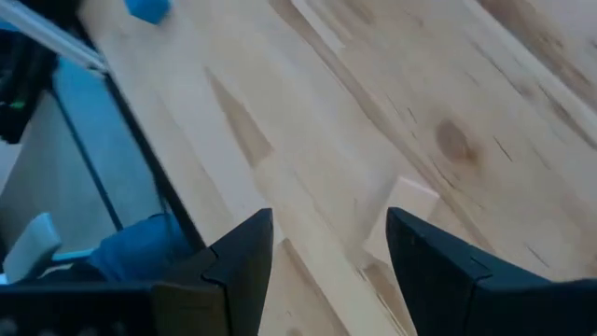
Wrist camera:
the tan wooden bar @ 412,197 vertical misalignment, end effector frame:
3.4 cm down
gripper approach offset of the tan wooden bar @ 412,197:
8.9 cm
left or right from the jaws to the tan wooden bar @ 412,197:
right
